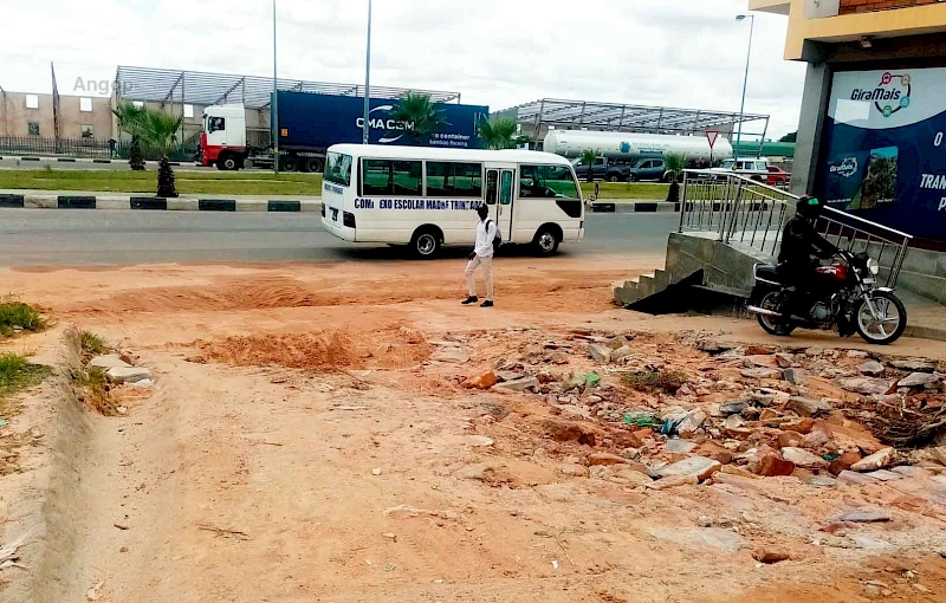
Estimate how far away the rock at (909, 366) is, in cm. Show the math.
Opposite edges: (888, 363), (935, 366)
Real size ≈ 40.7 cm
Size in pixels = √((935 - 888)² + (366 - 363)²) = 47 px
Focal length ≈ 780 px
Depth = focal length × real size / size in pixels = 780 × 40.7 / 47 = 675.4 cm
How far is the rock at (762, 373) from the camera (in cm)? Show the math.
Opposite edges: (740, 372), (781, 373)
Real size ≈ 34.8 cm
Size in pixels = √((781 - 740)² + (373 - 372)²) = 41 px
Depth = focal length × real size / size in pixels = 780 × 34.8 / 41 = 662.0 cm
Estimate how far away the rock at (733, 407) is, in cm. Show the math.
Opposite edges: (719, 410), (748, 404)
Real size ≈ 21.5 cm
Size in pixels = √((748 - 719)² + (410 - 404)²) = 30 px
Depth = focal length × real size / size in pixels = 780 × 21.5 / 30 = 559.0 cm
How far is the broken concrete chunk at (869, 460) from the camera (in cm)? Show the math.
Opposite edges: (851, 470), (894, 450)
Real size ≈ 29.4 cm
Size in pixels = √((894 - 851)² + (470 - 450)²) = 47 px
Depth = focal length × real size / size in pixels = 780 × 29.4 / 47 = 487.9 cm
